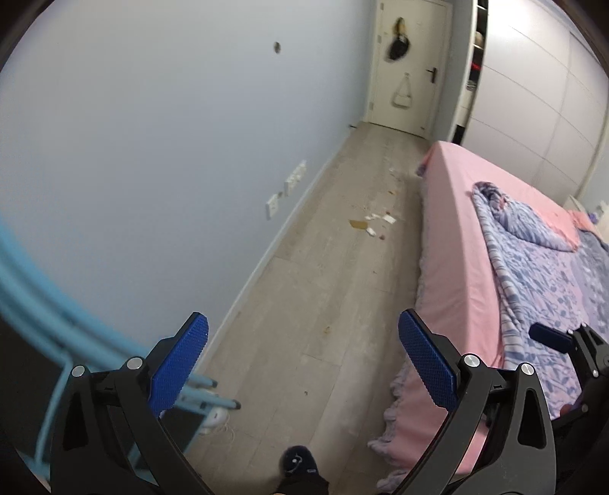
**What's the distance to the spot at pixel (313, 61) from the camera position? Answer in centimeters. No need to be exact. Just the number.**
90

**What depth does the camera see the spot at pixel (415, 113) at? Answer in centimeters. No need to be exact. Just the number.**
244

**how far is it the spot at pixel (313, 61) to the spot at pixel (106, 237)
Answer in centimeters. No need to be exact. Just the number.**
116

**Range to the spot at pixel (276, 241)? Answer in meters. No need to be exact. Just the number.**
1.25

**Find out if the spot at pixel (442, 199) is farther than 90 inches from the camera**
nope

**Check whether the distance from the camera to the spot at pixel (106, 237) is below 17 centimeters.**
nope

